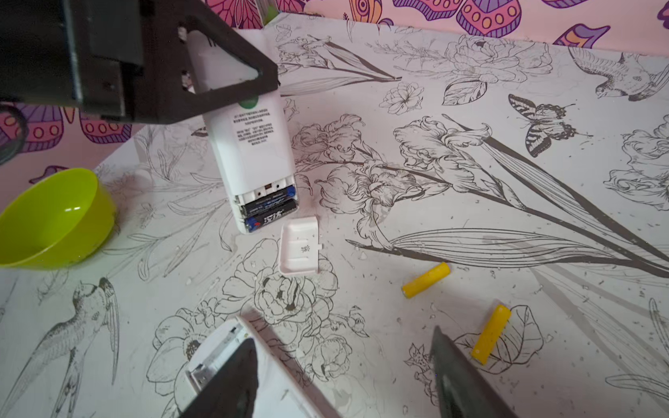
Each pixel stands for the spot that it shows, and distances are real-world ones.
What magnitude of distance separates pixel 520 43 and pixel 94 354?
1.990ft

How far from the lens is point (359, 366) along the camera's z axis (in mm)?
212

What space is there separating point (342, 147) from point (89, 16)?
0.831 feet

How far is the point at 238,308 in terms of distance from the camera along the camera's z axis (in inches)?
10.02

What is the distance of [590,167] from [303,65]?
40.5 centimetres

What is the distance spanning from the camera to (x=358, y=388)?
20.5cm

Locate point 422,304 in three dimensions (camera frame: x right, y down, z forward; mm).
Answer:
(73, 73, 224)

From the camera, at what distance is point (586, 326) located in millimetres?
194

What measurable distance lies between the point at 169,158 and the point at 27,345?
0.748ft

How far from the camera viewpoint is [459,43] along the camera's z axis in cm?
39.8

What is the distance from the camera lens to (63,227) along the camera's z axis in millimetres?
335

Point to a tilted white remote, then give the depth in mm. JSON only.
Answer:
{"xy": [253, 151], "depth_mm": 189}

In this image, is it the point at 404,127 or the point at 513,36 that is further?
the point at 513,36

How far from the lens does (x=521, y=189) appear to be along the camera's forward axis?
258mm

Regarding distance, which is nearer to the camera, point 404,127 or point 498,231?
point 498,231

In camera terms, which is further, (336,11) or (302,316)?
(336,11)

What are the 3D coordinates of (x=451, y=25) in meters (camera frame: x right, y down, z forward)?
(0.200, -0.294, 0.442)

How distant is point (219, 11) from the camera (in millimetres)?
541
